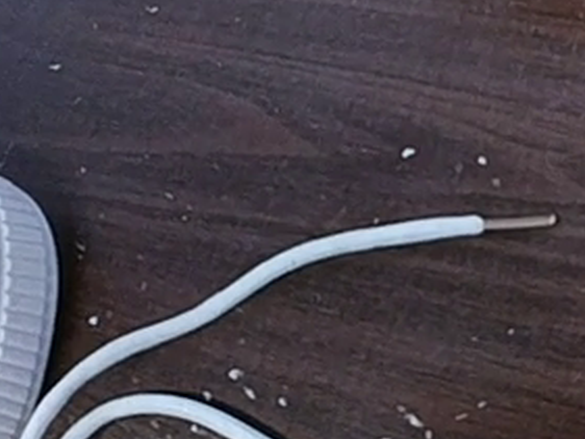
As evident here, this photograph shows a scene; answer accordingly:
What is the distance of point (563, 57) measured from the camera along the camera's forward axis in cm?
19.3

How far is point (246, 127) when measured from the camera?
0.225 meters

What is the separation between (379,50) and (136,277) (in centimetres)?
10.3

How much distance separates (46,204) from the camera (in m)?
0.246

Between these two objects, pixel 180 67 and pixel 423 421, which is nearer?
pixel 423 421

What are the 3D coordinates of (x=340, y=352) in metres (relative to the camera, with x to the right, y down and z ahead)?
(0.012, 0.034, 0.181)

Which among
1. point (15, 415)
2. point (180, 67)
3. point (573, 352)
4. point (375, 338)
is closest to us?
point (573, 352)

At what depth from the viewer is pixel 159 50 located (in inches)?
10.12

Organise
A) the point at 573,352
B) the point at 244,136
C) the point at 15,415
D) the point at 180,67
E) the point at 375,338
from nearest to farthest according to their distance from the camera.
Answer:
the point at 573,352
the point at 375,338
the point at 15,415
the point at 244,136
the point at 180,67

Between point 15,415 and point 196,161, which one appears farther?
point 196,161

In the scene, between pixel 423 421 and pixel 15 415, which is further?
pixel 15 415

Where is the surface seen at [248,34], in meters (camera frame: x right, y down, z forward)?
(-0.017, -0.064, 0.243)

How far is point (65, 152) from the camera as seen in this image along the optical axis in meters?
0.253

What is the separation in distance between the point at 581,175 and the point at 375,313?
66 millimetres

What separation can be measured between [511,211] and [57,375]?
14.6 centimetres

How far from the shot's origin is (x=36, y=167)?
0.842 ft

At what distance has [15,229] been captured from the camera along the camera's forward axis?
0.206 m

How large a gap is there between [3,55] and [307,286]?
0.643 ft

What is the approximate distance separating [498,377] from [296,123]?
100mm

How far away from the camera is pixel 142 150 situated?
238 mm

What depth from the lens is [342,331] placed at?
183 mm

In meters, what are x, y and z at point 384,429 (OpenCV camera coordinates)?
(0.021, 0.052, 0.168)

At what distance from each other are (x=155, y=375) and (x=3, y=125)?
0.455 ft
